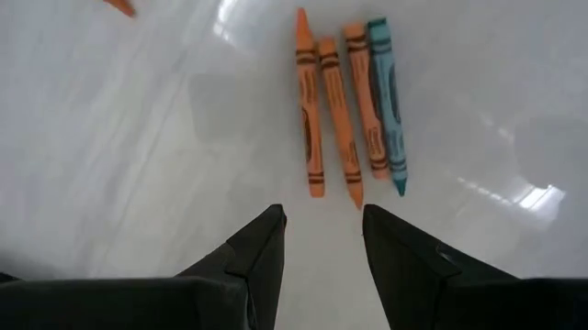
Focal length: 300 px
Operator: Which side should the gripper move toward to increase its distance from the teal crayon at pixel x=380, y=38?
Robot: left
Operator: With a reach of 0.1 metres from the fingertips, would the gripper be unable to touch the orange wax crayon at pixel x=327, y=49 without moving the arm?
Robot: No.
